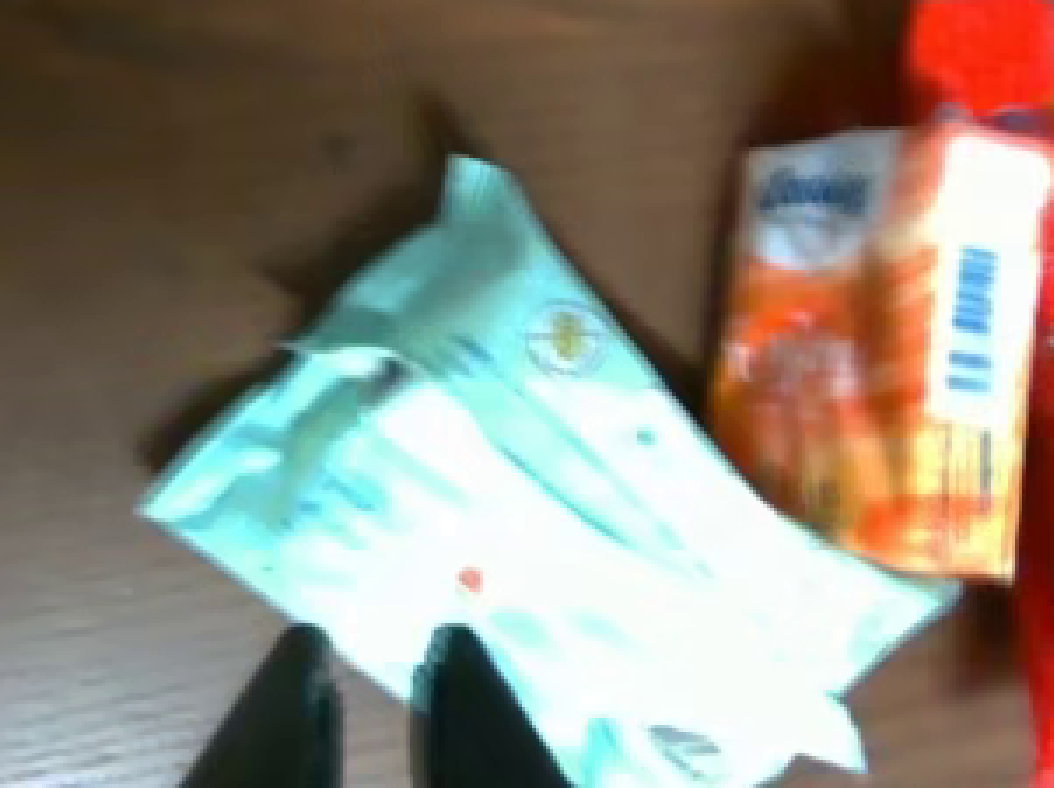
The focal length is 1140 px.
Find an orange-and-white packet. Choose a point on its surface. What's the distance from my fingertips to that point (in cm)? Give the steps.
Where the fingertips would meet: pixel (354, 687), depth ≈ 9.5 cm
Orange-and-white packet: pixel (866, 404), depth ≈ 19.2 cm
Ahead = object depth - fingertip depth = 19.2 - 9.5 = 9.7 cm
Right of the fingertips ≈ 8.6 cm
Down from the fingertips ≈ -1.3 cm
Straight-line distance = √(ahead² + right² + down²) = √(9.7² + 8.6² + (-1.3)²) = 13.0 cm
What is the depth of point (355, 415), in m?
0.184
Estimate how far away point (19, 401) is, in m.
0.196
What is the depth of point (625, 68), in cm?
22.7
